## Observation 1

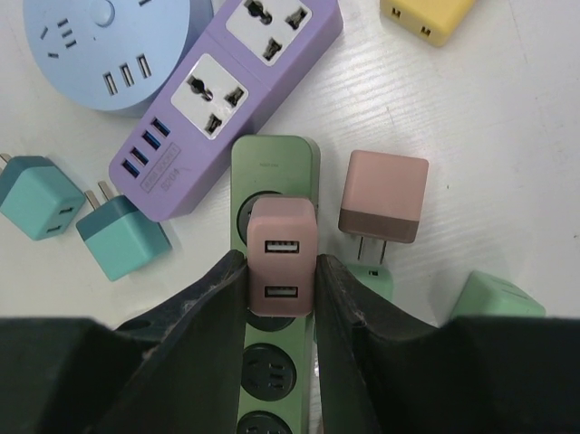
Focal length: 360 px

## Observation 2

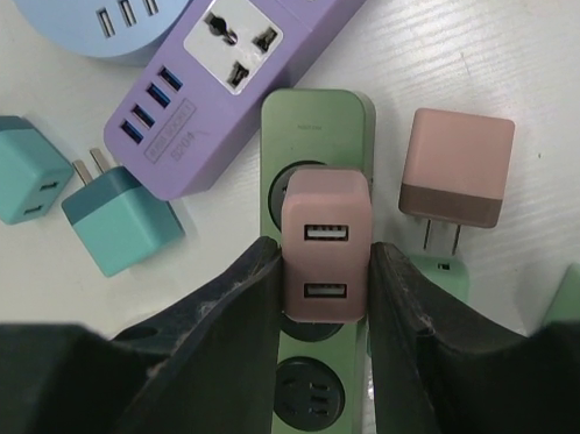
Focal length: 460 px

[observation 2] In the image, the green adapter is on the left.
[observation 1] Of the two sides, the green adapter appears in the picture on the left.
